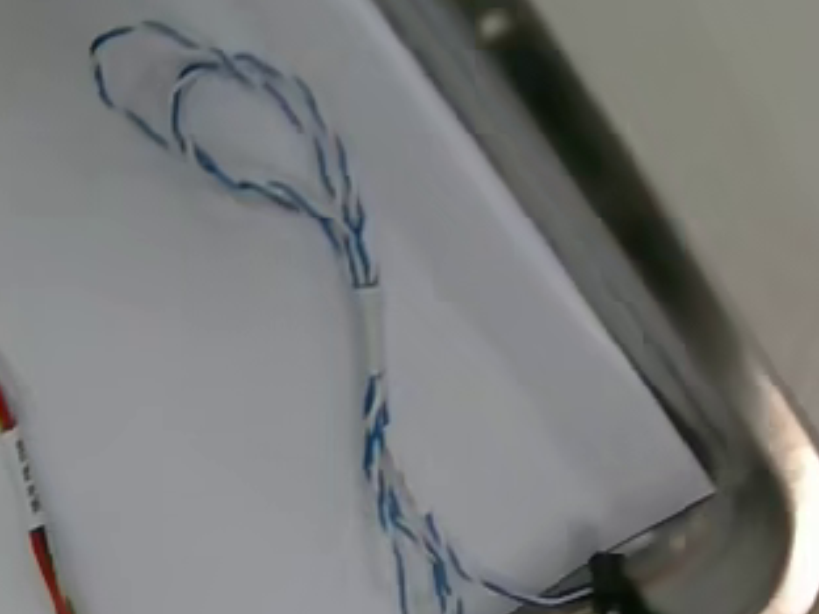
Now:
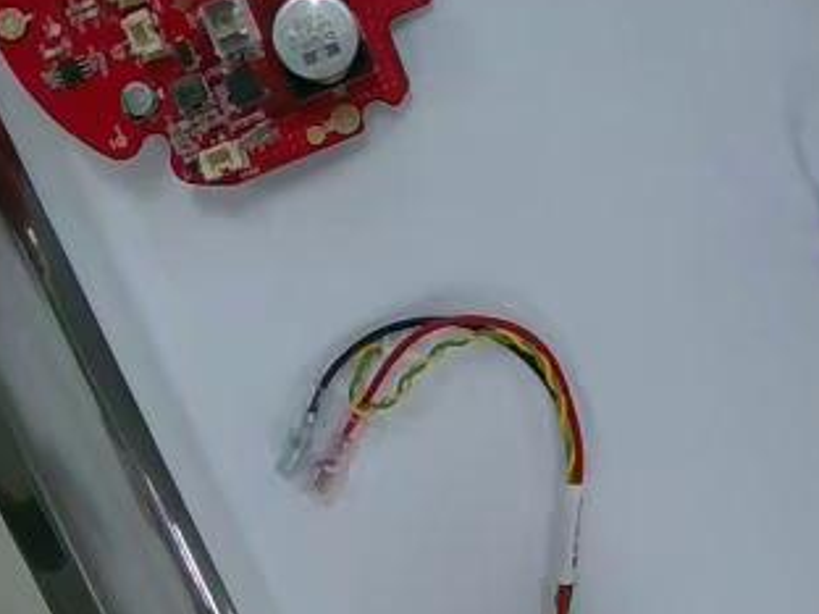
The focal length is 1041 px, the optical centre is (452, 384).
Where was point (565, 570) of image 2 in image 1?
[29, 515]
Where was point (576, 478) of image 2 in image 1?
[6, 425]
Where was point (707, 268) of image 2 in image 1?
[44, 195]
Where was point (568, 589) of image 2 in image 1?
[39, 531]
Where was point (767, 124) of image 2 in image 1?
[44, 44]
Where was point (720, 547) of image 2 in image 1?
[162, 452]
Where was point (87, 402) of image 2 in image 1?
out of view
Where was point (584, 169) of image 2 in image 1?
out of view
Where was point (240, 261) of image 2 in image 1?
out of view
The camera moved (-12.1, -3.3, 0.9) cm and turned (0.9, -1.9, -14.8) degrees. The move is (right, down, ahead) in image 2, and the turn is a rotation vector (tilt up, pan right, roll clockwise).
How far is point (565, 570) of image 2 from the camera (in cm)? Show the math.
Match in image 1: (29, 515)
Lens distortion: small
With the camera's turn undone = (29, 515) rotated by (-0.9, 1.9, 14.8) degrees = (47, 423)
Shift in x = 47 − 565 = -518 px
Pixels from centre = 47 − 452 = -405 px
Depth = (focal length × move right − pixels from centre × move ahead) / shift = (1041 × (-12.1) − (-405) × 0.9) / (-518) = (-12596.1 − (-364.5)) / (-518) = -12231.6 / (-518) = 23.6 cm
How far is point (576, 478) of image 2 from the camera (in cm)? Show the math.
Match in image 1: (6, 425)
Lens distortion: small
With the camera's turn undone = (6, 425) rotated by (-0.9, 1.9, 14.8) degrees = (48, 331)
Shift in x = 48 − 576 = -528 px
Pixels from centre = 48 − 452 = -404 px
Depth = (focal length × move right − pixels from centre × move ahead) / shift = (1041 × (-12.1) − (-404) × 0.9) / (-528) = (-12596.1 − (-363.6)) / (-528) = -12232.5 / (-528) = 23.2 cm
